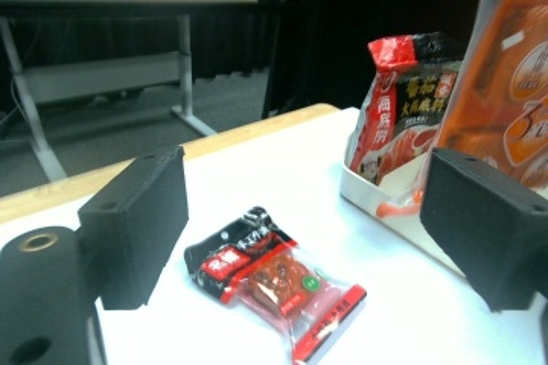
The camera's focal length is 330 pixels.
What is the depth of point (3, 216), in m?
0.364
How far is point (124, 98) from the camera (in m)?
2.099
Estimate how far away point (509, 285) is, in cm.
7.8
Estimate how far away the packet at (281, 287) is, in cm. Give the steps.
Real size ≈ 15.6 cm
Opposite edges: (215, 234), (338, 334)
Apparent size = √((338 - 215)² + (334 - 234)²) = 159 px
Distance = focal length × real size / apparent size = 330 × 15.6 / 159 = 32.4 cm
